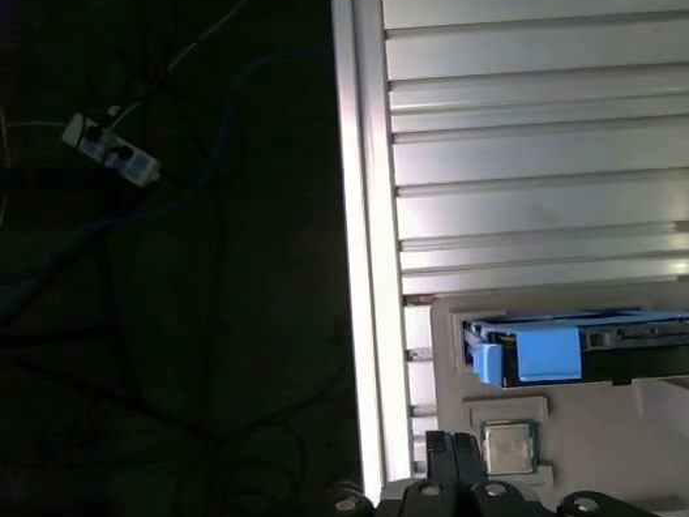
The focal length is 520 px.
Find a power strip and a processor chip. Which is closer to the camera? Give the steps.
Power strip: pixel (82, 135), depth ≈ 115.8 cm
Processor chip: pixel (509, 441), depth ≈ 34.7 cm
Compare the depths: 34.7 < 115.8
Closer to the camera: processor chip
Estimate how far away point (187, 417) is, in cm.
116.7
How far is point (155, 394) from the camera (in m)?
1.165
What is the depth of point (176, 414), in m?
1.166
